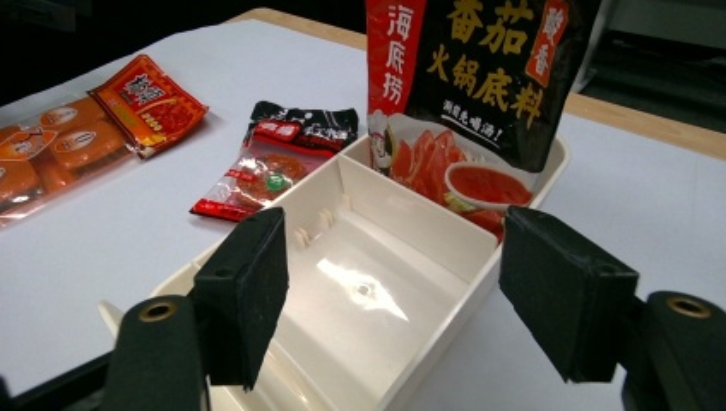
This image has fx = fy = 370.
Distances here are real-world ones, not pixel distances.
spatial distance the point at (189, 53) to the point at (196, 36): 5.9 cm
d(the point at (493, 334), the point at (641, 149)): 24.1 cm
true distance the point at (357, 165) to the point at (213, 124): 23.2 cm
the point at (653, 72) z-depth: 164.6 cm
